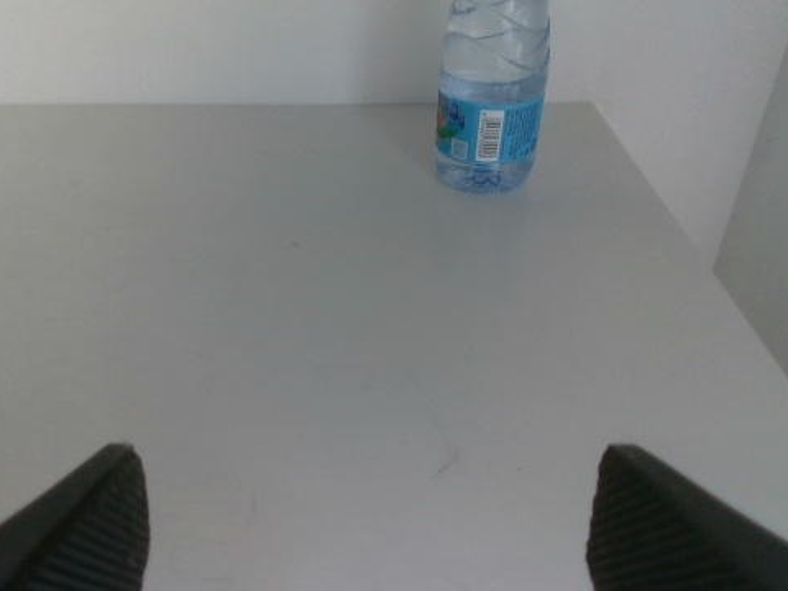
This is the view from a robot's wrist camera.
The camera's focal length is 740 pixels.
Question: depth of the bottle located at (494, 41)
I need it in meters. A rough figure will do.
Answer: 0.43

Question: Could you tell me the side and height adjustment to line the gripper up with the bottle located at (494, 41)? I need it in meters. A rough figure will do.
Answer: right 0.08, up 0.06

